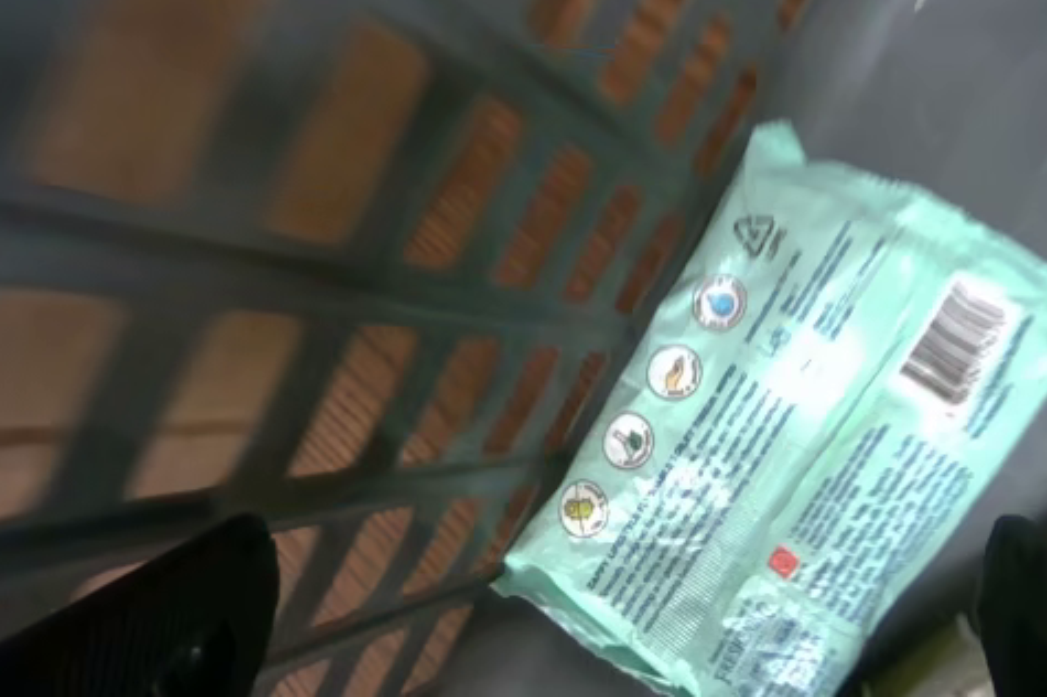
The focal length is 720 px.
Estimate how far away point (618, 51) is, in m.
0.114
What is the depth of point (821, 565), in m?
0.151
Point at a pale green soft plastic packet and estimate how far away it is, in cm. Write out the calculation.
Pixel: (867, 336)
Opposite edges: (641, 340), (955, 524)
Size in the image = √((955 − 641)² + (524 − 340)²) = 364 px
Real size ≈ 7.8 cm
Distance = focal length × real size ÷ size in the image = 720 × 7.8 ÷ 364 = 15.4 cm
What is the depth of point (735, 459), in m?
0.157
